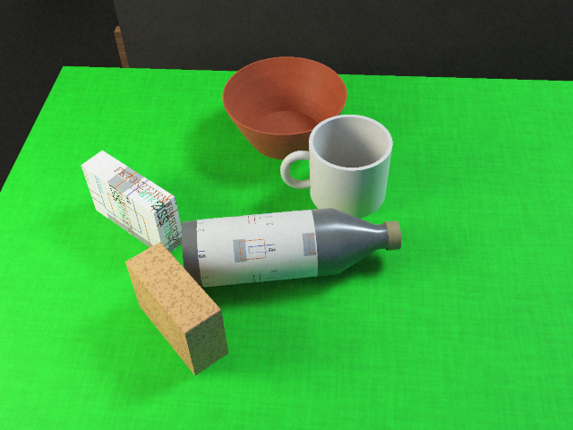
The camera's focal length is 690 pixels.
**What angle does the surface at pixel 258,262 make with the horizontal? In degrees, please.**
63

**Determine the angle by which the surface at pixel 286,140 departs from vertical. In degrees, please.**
21

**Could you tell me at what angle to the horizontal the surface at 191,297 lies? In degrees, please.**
0

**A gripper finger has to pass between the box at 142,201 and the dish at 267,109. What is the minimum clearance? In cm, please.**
13.1

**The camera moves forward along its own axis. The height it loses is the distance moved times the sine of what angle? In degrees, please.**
48

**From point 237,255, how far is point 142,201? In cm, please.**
11.7

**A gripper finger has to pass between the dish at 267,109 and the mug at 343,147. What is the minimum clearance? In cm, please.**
0.4

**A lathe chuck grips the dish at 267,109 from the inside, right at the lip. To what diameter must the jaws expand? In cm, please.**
14.6

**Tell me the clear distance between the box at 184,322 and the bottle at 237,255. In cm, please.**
0.5

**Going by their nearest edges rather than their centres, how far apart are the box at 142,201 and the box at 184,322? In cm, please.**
4.0

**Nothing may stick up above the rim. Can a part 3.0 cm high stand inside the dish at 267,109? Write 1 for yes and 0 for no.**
1

